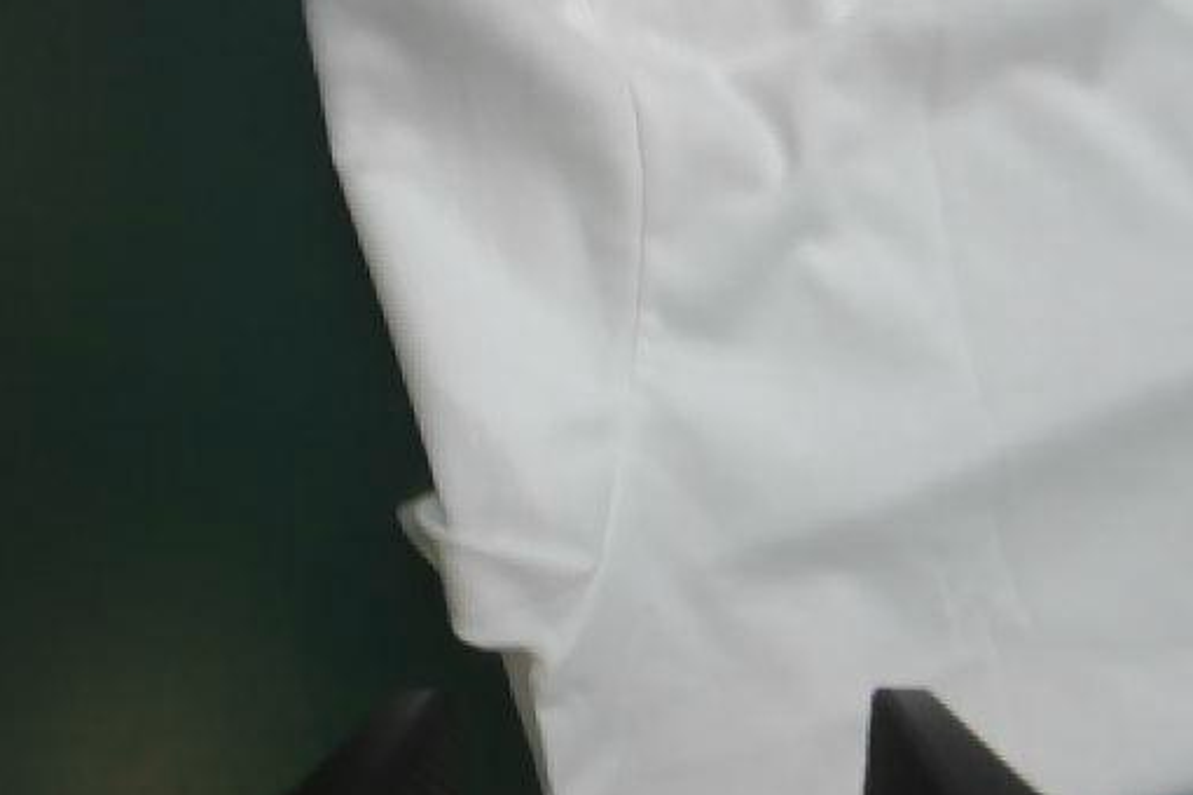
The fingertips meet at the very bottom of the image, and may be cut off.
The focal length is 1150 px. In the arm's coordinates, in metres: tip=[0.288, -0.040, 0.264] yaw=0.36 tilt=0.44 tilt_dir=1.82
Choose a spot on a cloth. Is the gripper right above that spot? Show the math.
Cloth: pixel (873, 323)
Going straight down, the gripper lands at: (636, 647)
Error right in the image ~ 0.062 m
Error up in the image ~ 0.077 m
Image right, in the arm's axes = (cos(yaw), sin(yaw)) = (cos(0.36), sin(0.36)) = (0.936, 0.352)
Image up, in the arm's axes = (-sin(yaw), cos(yaw)) = (-0.352, 0.936)
Move = error right * image right + error up * image up = 0.062 * (0.936, 0.352) + 0.077 * (-0.352, 0.936) = (0.031, 0.094) m
New position = tip + move = (0.288, -0.040) + (0.031, 0.094) = (0.319, 0.054) m
Length of the move = sqrt(0.031**2 + 0.094**2) = 0.099 m
Lined up (within 0.02 m)? 0.099 >= 0.02, so no
